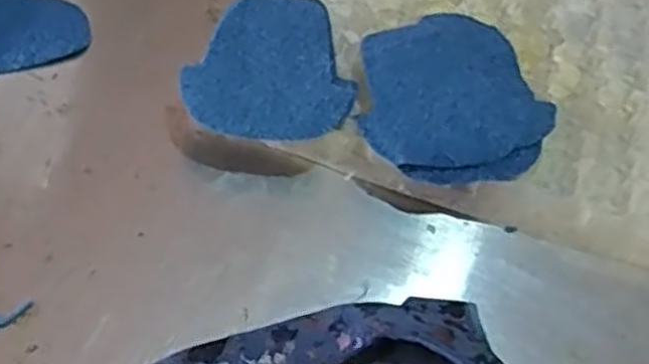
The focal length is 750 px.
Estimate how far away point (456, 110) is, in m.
0.578
